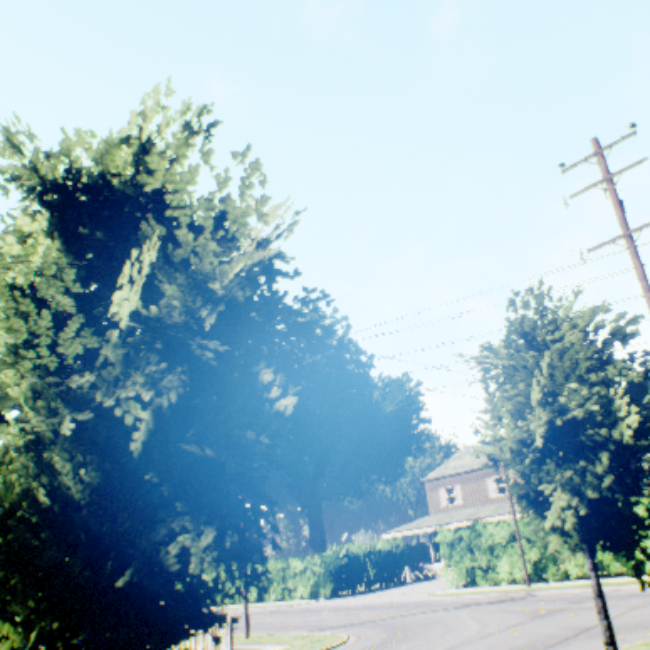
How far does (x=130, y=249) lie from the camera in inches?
208

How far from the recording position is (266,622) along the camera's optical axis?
2769cm

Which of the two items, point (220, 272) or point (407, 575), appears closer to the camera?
point (220, 272)

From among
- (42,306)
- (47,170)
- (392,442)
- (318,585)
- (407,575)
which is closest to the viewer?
(42,306)

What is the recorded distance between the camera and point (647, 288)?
12.1 meters

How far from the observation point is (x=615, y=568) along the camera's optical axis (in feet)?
76.5

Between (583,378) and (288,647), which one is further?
(288,647)

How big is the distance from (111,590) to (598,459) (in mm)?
7564

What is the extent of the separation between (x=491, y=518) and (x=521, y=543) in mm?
13745

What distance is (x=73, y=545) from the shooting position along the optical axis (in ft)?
14.0

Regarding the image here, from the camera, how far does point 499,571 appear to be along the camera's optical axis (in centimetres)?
2810

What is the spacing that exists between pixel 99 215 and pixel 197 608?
10.7 ft

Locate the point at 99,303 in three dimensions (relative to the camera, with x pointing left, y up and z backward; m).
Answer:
(1.97, 0.18, -5.00)

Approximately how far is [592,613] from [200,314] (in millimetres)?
17067

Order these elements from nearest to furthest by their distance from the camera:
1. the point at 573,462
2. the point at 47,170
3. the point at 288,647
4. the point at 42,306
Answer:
the point at 42,306, the point at 47,170, the point at 573,462, the point at 288,647

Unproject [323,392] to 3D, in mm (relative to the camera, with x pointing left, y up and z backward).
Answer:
(-3, -575, -4548)

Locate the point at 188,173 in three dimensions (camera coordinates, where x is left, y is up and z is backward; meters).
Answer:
(0.92, 1.04, -3.87)

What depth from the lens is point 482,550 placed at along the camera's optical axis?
93.6 ft

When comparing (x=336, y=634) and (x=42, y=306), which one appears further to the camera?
(x=336, y=634)

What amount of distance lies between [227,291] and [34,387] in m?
1.62

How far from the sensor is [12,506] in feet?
12.3

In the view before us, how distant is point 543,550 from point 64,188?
27859 mm

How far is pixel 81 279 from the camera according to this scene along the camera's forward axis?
4.84 meters
